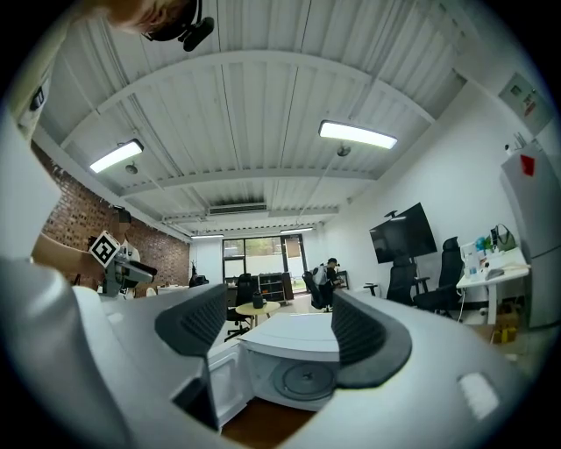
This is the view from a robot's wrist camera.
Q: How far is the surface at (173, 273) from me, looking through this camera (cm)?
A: 349.6cm
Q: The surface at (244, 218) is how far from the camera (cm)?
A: 345.5cm
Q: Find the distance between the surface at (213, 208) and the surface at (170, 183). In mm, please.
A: 1117mm
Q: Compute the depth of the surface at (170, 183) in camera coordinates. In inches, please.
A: 79.3in
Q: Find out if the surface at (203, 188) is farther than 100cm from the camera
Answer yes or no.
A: Yes
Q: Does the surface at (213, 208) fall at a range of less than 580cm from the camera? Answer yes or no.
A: Yes
